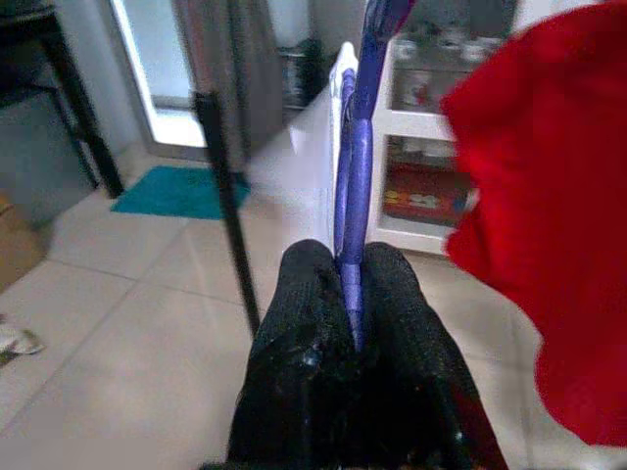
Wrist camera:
Operator: Which is closest to the camera between the spot at <94, 348> and the spot at <368, 328>?
Robot: the spot at <368, 328>
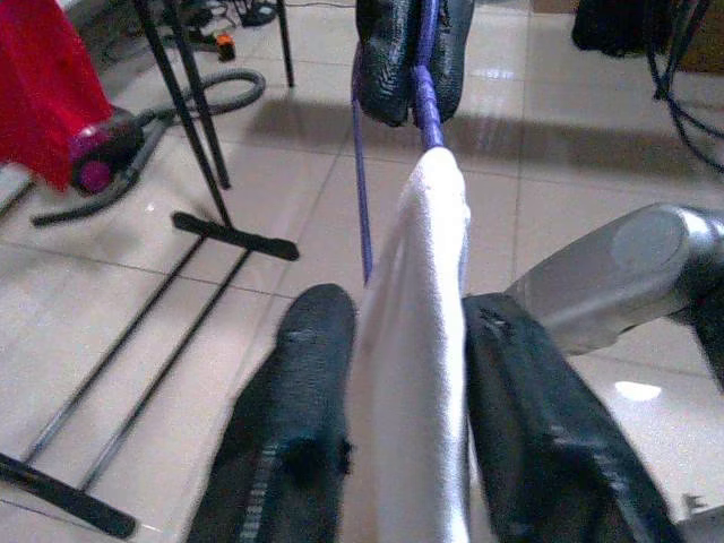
Operator: Which is closest to the camera between the spot at <77, 369> and the spot at <513, 246>?
Robot: the spot at <77, 369>
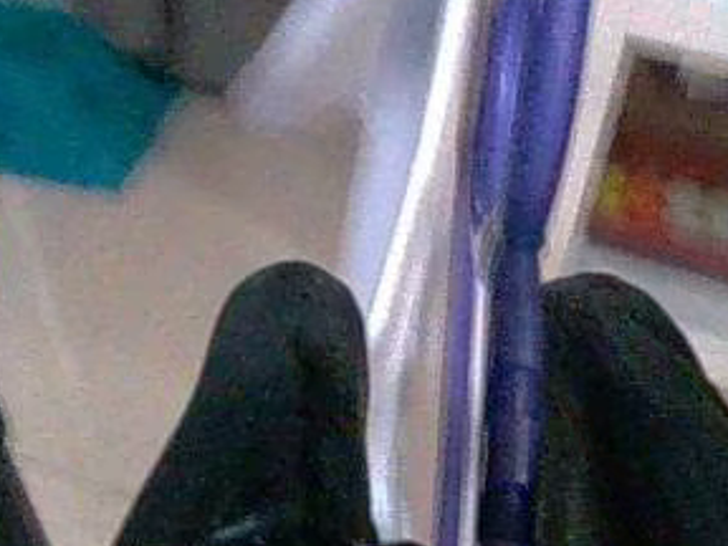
Operator: Which is closest to the camera between the spot at <691, 102> and the spot at <155, 39>?
Robot: the spot at <691, 102>
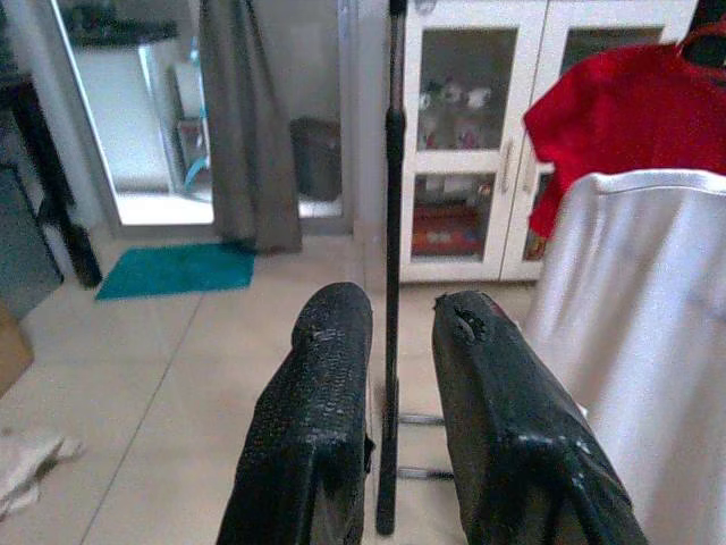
Operator: Which is closest to the camera between the spot at <125, 430> and the spot at <483, 192>?
Robot: the spot at <125, 430>
